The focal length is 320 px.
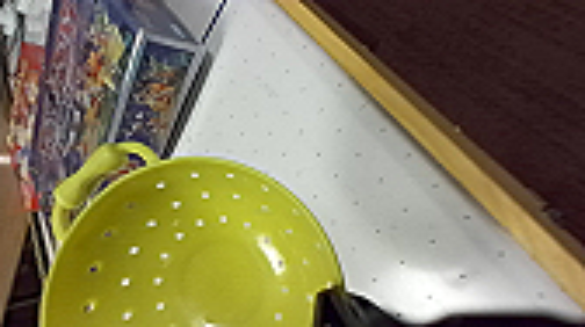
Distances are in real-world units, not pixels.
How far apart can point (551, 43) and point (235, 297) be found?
3.046 feet

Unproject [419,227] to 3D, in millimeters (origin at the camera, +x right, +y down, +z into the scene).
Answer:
(83, 42, 205)

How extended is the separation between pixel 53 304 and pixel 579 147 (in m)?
0.952

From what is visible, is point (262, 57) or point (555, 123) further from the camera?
point (555, 123)

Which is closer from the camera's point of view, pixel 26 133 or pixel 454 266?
pixel 454 266

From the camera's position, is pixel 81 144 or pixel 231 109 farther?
pixel 81 144

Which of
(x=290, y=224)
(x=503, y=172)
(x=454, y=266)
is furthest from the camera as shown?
(x=503, y=172)

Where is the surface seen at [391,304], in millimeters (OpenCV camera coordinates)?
(69, 98, 217)

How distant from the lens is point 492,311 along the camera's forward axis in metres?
0.179

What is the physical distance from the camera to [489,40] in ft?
2.666

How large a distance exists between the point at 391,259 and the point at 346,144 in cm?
8.8

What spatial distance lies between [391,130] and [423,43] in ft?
2.728

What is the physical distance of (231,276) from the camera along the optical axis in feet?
0.539

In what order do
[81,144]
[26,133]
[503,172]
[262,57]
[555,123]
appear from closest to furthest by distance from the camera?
1. [503,172]
2. [262,57]
3. [81,144]
4. [26,133]
5. [555,123]

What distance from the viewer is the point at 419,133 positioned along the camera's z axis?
0.621 ft

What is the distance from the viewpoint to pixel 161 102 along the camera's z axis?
0.333 meters

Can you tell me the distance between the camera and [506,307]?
175 mm

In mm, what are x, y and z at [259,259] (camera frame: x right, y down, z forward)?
(-17, 49, 162)

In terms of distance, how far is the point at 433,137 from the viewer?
184 millimetres

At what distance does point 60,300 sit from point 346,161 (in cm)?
18.6

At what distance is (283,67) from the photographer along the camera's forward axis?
0.280 metres

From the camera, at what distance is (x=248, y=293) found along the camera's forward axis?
0.162 meters

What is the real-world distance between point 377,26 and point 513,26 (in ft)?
1.207
